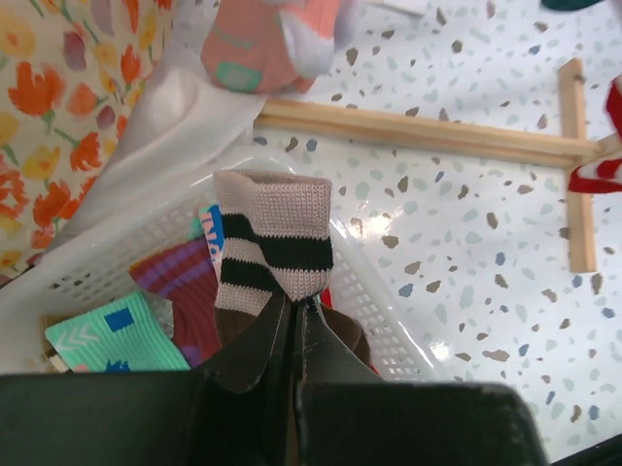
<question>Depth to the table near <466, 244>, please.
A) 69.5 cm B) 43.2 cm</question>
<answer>B</answer>
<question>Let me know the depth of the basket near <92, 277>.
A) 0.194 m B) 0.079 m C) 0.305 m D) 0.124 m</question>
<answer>C</answer>
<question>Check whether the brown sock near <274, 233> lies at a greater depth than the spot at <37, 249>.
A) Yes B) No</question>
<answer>B</answer>
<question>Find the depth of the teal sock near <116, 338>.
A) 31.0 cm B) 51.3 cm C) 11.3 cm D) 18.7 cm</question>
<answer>A</answer>
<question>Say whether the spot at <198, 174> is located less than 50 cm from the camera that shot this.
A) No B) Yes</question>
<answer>B</answer>
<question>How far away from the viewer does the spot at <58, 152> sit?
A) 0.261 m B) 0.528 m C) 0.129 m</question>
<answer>A</answer>
